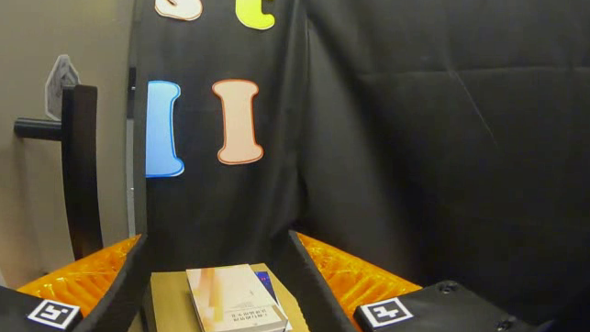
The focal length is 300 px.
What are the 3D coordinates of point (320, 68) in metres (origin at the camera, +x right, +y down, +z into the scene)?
(0.111, -0.410, 1.054)

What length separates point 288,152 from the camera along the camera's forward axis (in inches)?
44.36

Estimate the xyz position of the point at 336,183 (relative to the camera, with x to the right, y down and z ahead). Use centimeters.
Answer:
(14.8, 7.4, 103.6)

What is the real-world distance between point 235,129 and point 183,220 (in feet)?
1.26

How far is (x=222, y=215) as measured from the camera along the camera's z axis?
0.97 metres

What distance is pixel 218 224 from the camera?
96.8cm

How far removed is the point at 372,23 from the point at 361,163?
51.6 centimetres

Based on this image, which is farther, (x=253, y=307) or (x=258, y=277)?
(x=258, y=277)

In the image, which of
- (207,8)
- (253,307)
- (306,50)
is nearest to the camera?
(253,307)

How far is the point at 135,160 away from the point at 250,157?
718 millimetres

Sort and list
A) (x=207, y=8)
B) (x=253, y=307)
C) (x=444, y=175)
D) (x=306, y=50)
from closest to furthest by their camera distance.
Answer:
(x=253, y=307)
(x=444, y=175)
(x=207, y=8)
(x=306, y=50)

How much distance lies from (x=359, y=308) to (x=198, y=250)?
0.96 metres

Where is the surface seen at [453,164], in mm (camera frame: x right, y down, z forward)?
(425, 18, 696)

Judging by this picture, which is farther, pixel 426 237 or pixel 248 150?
pixel 248 150

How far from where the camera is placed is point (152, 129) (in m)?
0.72

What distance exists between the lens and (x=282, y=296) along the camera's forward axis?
808mm

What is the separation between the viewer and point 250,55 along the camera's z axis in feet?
3.21

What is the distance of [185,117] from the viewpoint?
83.6cm

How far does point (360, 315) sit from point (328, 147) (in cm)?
97.0

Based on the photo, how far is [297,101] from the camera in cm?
111.1

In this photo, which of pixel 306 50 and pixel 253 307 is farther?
pixel 306 50

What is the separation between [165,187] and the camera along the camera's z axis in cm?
81.1

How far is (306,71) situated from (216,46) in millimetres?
380
